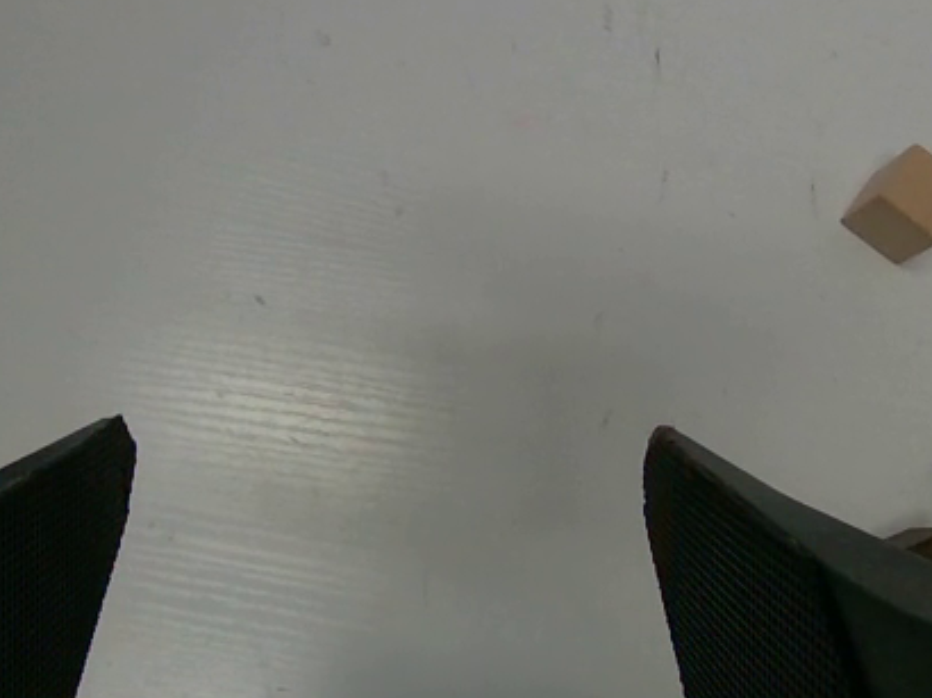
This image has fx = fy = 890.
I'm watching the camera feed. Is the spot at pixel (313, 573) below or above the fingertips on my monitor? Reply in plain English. In the camera image, the spot at pixel (313, 573) is below the fingertips.
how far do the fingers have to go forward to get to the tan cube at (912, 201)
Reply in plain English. Around 7.1 inches to go.
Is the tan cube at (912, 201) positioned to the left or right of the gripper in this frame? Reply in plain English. Should be right.
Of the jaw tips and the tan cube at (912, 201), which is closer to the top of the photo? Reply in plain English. The tan cube at (912, 201) is closer to the top edge than the jaw tips.
